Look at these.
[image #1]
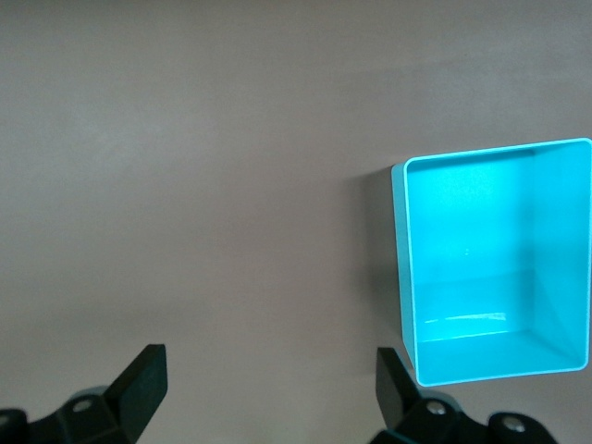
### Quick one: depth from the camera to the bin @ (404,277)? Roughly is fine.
Roughly 54 cm.

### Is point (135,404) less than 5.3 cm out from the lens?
No.

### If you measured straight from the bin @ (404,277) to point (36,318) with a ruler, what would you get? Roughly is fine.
Roughly 60 cm.

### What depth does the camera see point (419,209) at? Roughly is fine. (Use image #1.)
Roughly 56 cm.

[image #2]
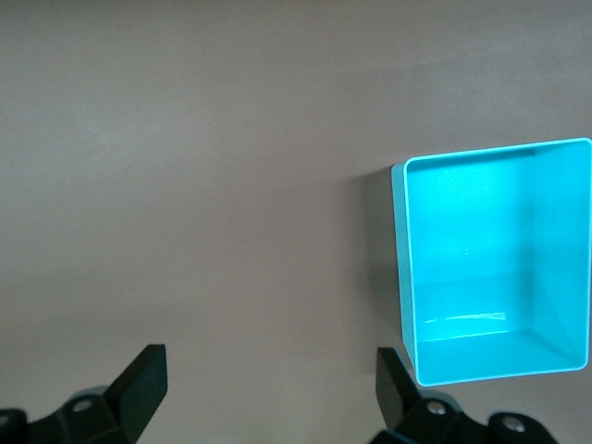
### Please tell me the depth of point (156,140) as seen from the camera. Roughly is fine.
Roughly 54 cm.

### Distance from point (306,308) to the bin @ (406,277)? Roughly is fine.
Roughly 17 cm.

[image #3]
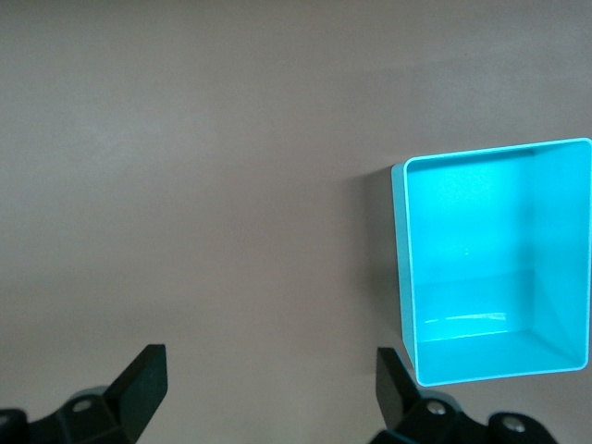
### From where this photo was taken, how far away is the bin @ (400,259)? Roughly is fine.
Roughly 56 cm.

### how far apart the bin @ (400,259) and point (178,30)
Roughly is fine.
Roughly 47 cm.

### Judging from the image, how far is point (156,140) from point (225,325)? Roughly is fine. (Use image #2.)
Roughly 31 cm.

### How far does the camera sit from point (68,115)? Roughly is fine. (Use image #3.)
Roughly 53 cm.

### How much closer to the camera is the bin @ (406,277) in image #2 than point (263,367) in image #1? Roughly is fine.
8 cm.

